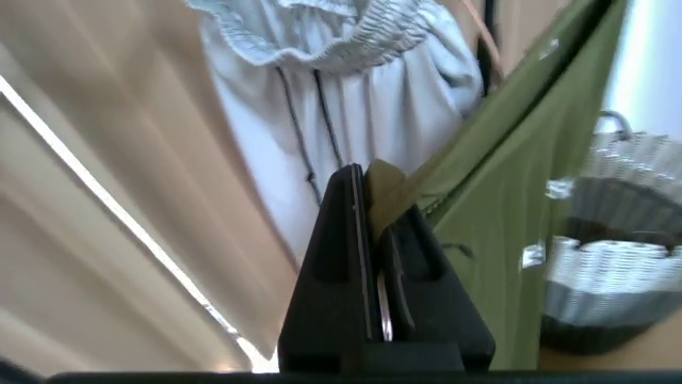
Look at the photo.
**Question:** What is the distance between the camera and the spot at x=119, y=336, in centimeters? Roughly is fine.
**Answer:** about 76 centimeters

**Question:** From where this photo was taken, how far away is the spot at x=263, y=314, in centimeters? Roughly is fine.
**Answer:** about 97 centimeters

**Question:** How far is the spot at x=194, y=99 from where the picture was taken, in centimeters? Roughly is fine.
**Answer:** about 55 centimeters

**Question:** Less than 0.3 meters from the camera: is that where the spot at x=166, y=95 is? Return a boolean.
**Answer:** false

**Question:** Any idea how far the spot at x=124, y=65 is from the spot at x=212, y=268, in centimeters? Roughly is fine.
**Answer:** about 44 centimeters

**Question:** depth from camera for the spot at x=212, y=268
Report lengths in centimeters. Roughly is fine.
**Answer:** about 77 centimeters

